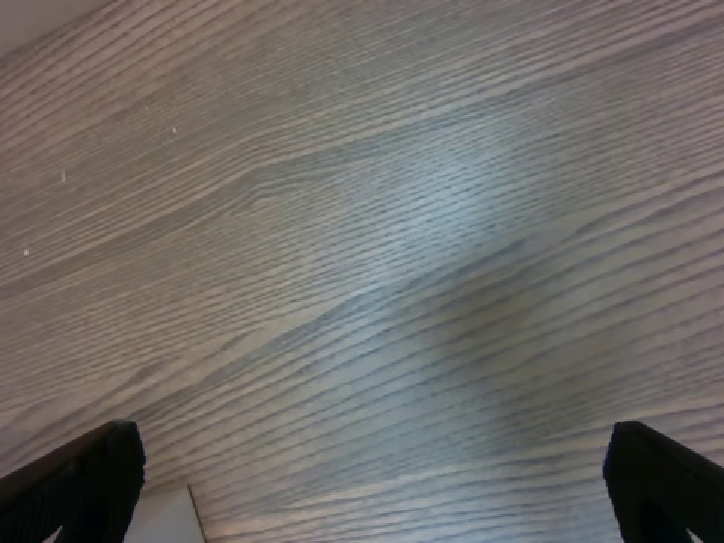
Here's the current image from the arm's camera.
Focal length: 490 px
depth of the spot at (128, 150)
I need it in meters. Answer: The spot at (128, 150) sits about 0.345 meters away.
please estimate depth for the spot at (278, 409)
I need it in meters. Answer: Roughly 0.329 meters.
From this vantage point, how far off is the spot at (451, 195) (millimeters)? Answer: 303 millimeters.
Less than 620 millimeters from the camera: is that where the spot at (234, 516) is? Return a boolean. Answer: True
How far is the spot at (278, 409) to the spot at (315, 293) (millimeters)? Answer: It's about 83 millimeters.
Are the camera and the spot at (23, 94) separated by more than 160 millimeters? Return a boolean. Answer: True
